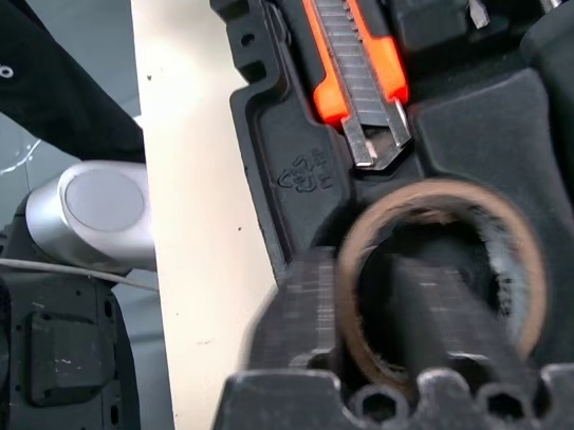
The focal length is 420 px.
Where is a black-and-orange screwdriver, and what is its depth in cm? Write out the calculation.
Location: (344, 42)
Edge pixels: (312, 91), (400, 59)
Size in the image = √((400 − 312)² + (91 − 59)²) = 94 px
True size ≈ 2.7 cm
Depth = focal length × true size / size in the image = 420 × 2.7 / 94 = 12.1 cm
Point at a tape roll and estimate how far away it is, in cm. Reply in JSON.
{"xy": [430, 201], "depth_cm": 10.6}
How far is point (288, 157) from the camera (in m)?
0.116
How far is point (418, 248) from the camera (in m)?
0.110
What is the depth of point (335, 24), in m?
0.123
